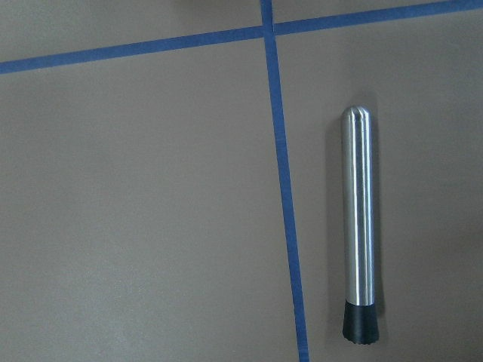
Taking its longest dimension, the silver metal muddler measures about 8.2 inches.
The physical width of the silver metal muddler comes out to 1.0 inches.
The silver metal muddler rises 0.9 inches from the tabletop.
